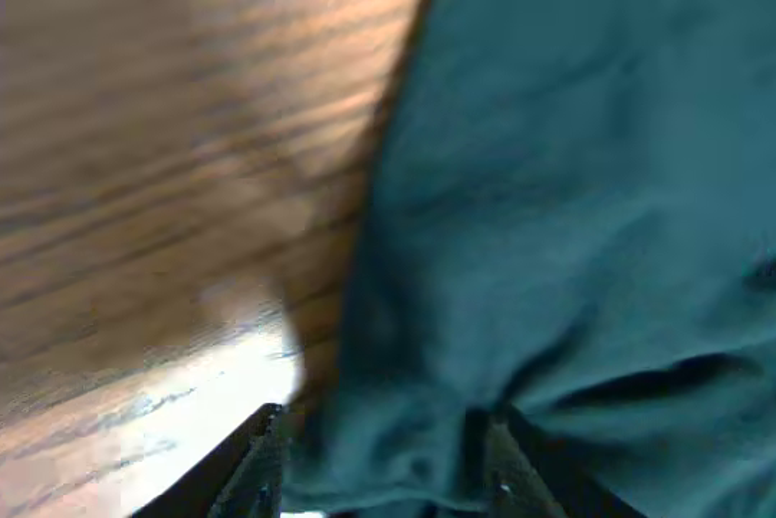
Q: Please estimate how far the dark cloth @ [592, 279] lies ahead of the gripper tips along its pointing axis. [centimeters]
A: 6.9
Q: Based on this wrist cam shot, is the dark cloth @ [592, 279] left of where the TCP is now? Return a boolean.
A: False
